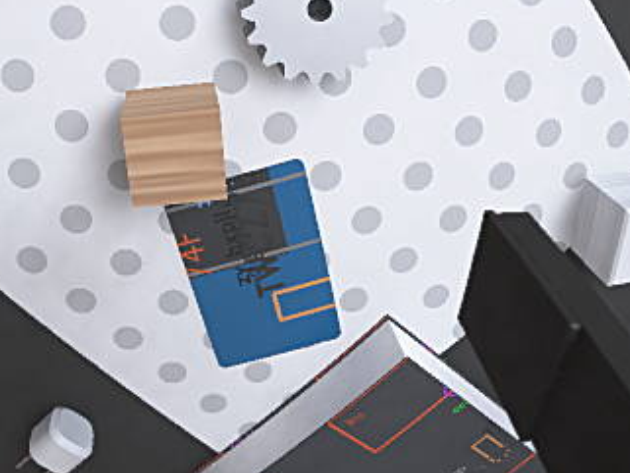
farther from viewpoint the gear located at (330, 22) vs the plug located at (59, 442)	The plug
distance from camera to the card located at (258, 265)	26.1 centimetres
depth of the block located at (173, 144)	19.9 centimetres
point (16, 364) camera distance	26.7 centimetres
line length the plug located at (59, 442) to point (303, 136)	16.4 centimetres
range to point (303, 136)	23.9 centimetres
estimated depth of point (336, 422)	27.1 centimetres
point (411, 454) depth	29.1 centimetres
